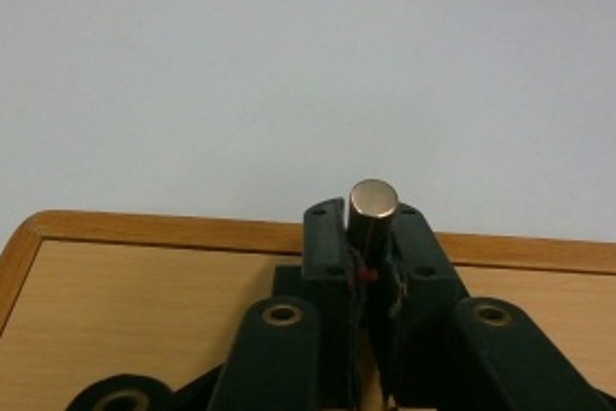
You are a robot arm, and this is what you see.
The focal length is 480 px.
[request] To be horizontally centred in the wrist-camera photo, does the wooden board near (138, 296) need to move right or left?
[reply] Right
[request] Which side of the wooden board near (138, 296) is the small metal cylinder near (372, 213) on in the image, left or right?
[reply] Right
[request] If someone slid the small metal cylinder near (372, 213) over to the wooden board near (138, 296), would it travel up or down in the frame?
[reply] Down
